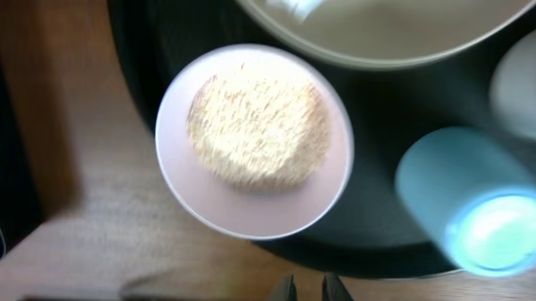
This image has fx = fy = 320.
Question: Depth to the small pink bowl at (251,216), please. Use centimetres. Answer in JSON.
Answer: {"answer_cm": 23}

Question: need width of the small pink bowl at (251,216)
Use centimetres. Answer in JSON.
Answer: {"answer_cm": 13}

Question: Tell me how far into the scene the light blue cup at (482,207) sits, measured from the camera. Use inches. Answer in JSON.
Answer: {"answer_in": 6}

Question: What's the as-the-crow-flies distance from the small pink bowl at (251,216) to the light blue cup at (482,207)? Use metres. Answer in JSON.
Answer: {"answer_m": 0.15}

